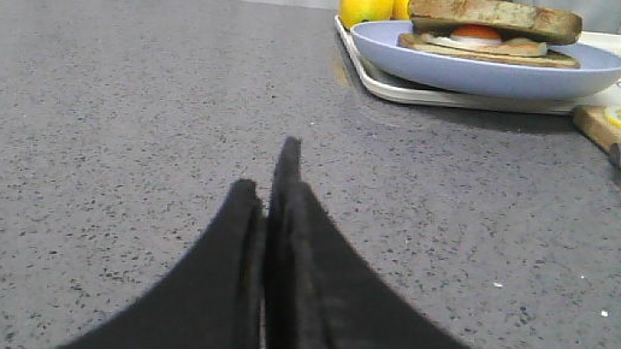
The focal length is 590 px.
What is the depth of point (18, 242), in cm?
26.5
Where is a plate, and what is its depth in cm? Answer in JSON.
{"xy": [459, 74], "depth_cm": 42.5}
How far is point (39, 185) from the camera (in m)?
0.311
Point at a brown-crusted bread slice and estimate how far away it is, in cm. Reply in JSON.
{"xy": [435, 13], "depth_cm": 49.6}
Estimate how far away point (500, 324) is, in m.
0.243
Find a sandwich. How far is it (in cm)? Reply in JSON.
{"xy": [485, 30], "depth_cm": 50.0}
